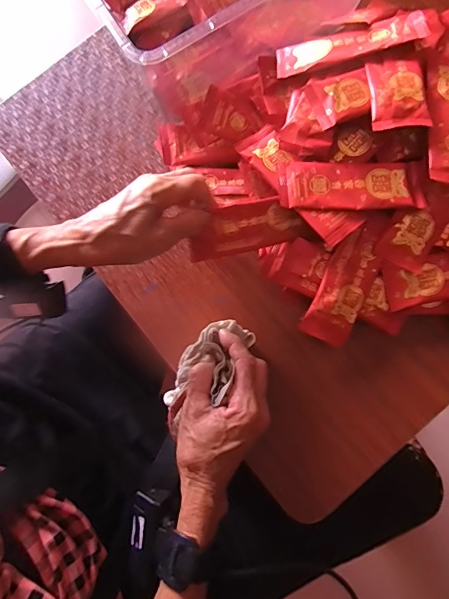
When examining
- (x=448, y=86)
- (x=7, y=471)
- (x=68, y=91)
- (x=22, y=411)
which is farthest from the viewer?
(x=68, y=91)

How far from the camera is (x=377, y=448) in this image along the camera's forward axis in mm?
413

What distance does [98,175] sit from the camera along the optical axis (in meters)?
0.445

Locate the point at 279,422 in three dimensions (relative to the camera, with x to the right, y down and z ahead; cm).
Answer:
(5.5, 12.5, 42.6)

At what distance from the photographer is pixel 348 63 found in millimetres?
381

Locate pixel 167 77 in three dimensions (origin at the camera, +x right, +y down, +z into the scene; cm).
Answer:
(-6.3, -24.5, 42.4)

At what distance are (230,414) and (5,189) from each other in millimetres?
604

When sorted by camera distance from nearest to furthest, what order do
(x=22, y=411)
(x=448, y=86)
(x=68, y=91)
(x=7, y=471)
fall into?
(x=7, y=471)
(x=448, y=86)
(x=22, y=411)
(x=68, y=91)

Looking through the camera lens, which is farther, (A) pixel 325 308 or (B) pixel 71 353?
(B) pixel 71 353

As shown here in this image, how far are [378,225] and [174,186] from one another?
20.6cm

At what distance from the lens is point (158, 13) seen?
443mm

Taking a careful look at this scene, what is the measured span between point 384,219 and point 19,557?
16.61 inches

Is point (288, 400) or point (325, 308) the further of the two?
point (288, 400)

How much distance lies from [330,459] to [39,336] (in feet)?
1.104

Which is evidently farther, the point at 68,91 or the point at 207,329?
the point at 68,91

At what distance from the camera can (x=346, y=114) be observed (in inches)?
14.22

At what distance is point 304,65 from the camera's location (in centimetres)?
39.4

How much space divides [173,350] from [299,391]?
0.138 metres

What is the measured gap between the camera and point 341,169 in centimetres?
37.9

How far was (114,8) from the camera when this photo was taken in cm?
44.0

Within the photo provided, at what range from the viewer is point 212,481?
34.2 centimetres

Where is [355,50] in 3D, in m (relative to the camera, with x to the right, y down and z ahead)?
(0.125, -0.238, 0.378)

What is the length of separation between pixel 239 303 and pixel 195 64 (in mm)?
270
